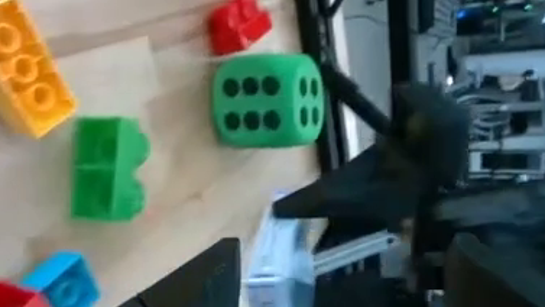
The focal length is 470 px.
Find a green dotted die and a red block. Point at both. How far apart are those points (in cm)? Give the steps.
Green dotted die: at (268, 86), depth ~ 39.3 cm
Red block: at (239, 20), depth ~ 41.0 cm
Gap across the image ~ 6.6 cm
Depth gap = 41.0 - 39.3 = 1.7 cm
Distance = sqrt(gap across the image**2 + depth gap**2) = sqrt(6.6**2 + 1.7**2) = 6.8 cm
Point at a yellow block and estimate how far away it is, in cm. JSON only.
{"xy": [3, 51], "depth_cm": 22.1}
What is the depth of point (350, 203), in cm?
24.3
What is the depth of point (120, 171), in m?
0.277
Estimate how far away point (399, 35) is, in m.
0.960
